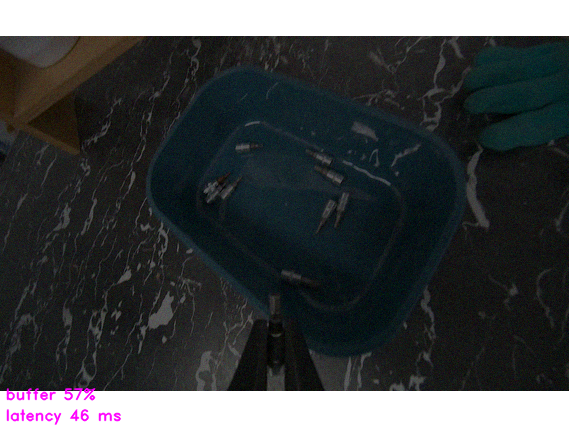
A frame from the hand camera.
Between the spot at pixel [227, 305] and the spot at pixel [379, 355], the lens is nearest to the spot at pixel [379, 355].
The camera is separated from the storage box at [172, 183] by 0.218 meters.
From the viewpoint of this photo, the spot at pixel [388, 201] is 0.194 meters away.
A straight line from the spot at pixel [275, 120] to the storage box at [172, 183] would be 0.136 meters long.
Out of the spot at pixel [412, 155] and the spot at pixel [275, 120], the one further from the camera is the spot at pixel [275, 120].
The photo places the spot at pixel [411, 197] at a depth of 0.180 meters.
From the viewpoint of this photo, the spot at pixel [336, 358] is 0.178 meters away.
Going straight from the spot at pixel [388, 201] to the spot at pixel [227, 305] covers 0.193 meters.
